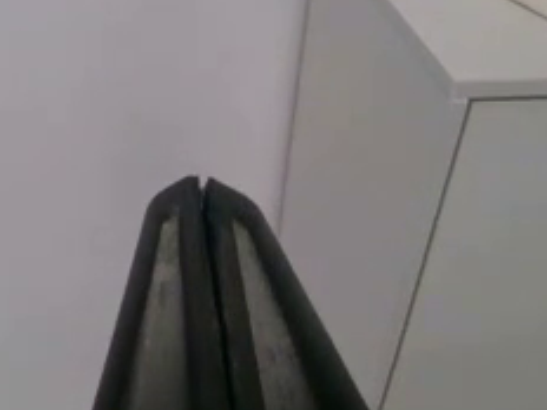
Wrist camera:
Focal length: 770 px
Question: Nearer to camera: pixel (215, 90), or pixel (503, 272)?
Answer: Pixel (503, 272)

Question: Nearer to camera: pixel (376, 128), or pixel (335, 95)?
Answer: Pixel (376, 128)

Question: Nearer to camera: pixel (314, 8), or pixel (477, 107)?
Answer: Pixel (477, 107)

